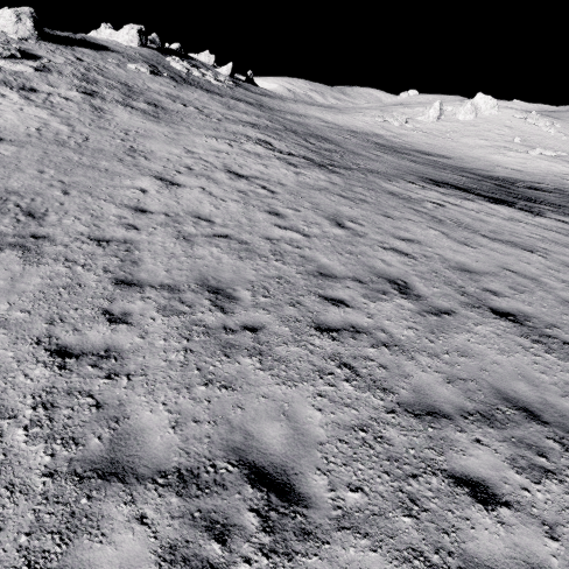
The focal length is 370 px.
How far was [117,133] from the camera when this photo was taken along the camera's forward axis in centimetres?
1834

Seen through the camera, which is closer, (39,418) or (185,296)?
(39,418)

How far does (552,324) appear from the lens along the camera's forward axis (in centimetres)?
773

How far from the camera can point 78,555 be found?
3.30 meters

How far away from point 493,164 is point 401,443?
37.0 metres

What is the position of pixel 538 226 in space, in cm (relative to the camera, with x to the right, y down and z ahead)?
(1029, -233, 1491)

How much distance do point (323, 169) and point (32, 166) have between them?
39.5 feet

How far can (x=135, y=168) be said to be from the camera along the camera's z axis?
563 inches

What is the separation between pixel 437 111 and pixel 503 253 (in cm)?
4230

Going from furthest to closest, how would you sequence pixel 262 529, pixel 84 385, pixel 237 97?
pixel 237 97, pixel 84 385, pixel 262 529

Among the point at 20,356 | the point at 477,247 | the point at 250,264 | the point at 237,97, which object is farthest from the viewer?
the point at 237,97

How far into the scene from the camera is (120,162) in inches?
578

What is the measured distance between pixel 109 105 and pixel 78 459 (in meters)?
24.3

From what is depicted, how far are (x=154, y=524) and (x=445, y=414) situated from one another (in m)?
3.90

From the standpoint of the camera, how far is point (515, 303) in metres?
8.42

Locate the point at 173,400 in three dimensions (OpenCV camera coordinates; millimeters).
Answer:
(-1461, 1534, 4924)

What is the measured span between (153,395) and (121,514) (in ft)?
5.09

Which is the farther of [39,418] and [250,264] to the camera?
[250,264]

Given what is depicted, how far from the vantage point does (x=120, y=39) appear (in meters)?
46.5

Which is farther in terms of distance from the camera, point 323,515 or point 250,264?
point 250,264

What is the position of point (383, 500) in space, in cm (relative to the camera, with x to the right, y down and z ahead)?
(107, 235, 397)

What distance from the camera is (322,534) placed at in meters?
3.61

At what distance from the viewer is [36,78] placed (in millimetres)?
24125
